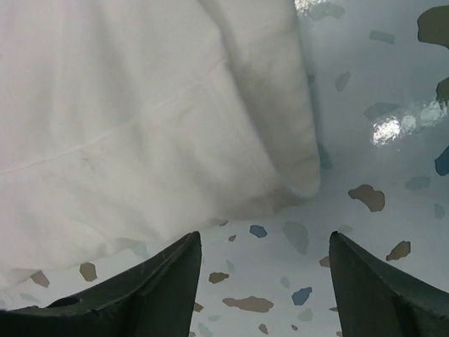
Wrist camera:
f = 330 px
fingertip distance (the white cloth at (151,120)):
8.5 cm
